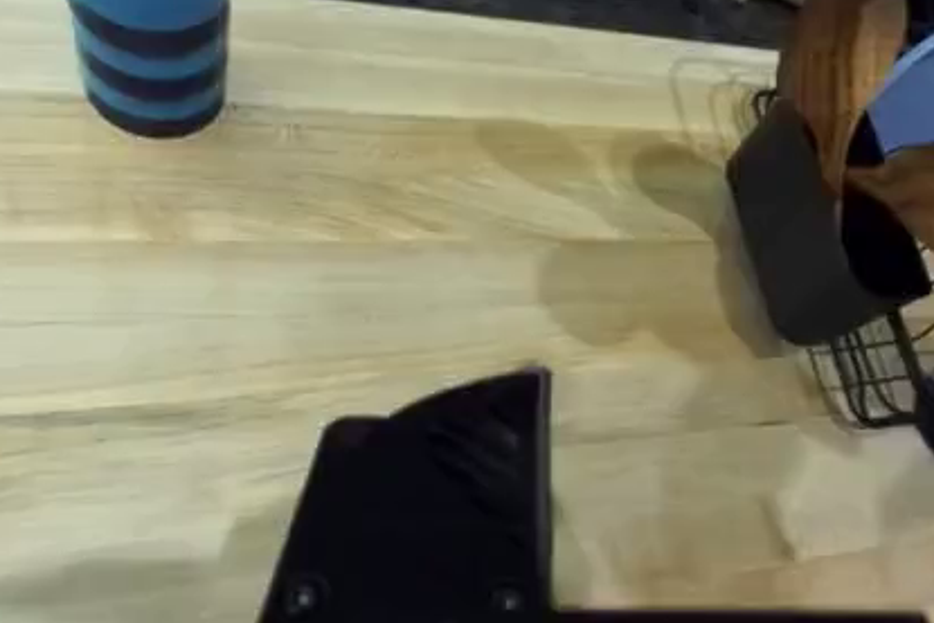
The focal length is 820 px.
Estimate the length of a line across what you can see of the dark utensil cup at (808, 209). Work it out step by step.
True span ≈ 14.4 cm
Endpoints: (764, 117), (863, 322)
Span in the image = √((863 - 764)² + (322 - 117)²) = 228 px
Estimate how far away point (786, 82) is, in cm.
45.6
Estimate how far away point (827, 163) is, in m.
0.465
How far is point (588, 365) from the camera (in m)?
0.522
